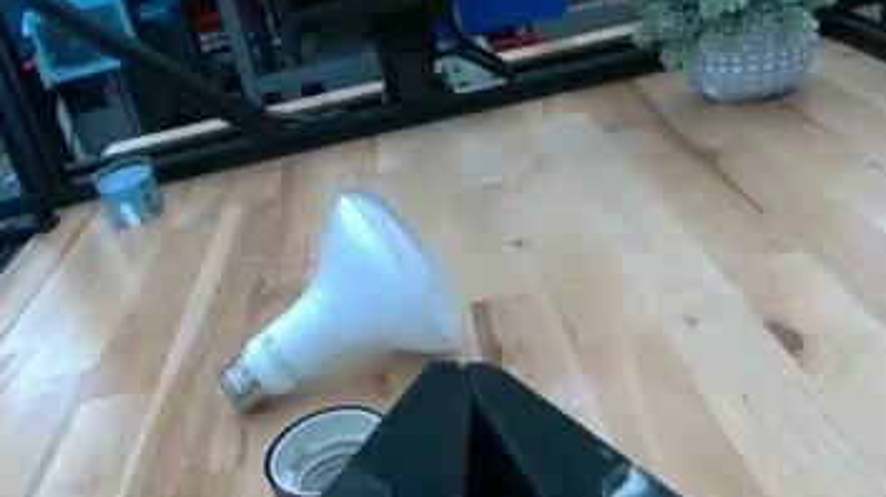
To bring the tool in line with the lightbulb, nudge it left.
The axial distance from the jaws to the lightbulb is 253 mm.
